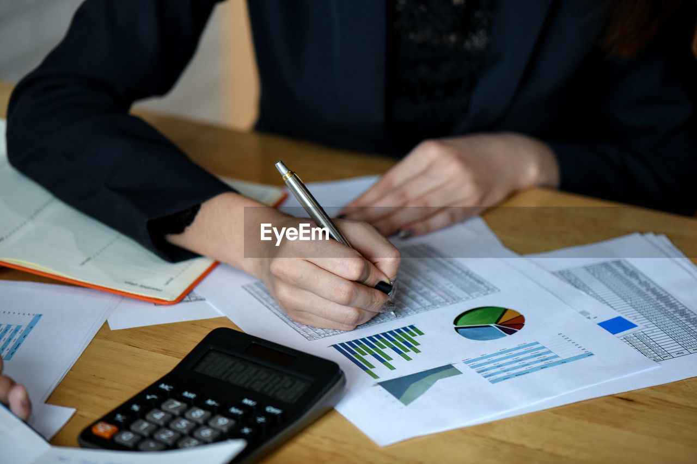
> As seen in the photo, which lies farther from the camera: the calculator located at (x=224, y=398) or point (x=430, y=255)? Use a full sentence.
Depth comparison of the calculator located at (x=224, y=398) and point (x=430, y=255): the farther is point (x=430, y=255).
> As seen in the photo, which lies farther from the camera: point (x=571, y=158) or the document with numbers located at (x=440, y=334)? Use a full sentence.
Depth comparison of point (x=571, y=158) and the document with numbers located at (x=440, y=334): the farther is point (x=571, y=158).
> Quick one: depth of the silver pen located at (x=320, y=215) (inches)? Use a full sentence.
Relative to the camera, the silver pen located at (x=320, y=215) sits at a depth of 25.7 in.
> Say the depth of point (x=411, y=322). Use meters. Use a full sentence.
From where the picture was taken, point (x=411, y=322) is about 0.658 m away.
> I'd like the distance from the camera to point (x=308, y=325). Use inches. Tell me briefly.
Measured from the camera, point (x=308, y=325) is 25.8 in away.
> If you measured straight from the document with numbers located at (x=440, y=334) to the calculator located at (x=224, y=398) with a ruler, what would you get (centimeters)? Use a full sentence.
The distance of the document with numbers located at (x=440, y=334) from the calculator located at (x=224, y=398) is about 15.9 cm.
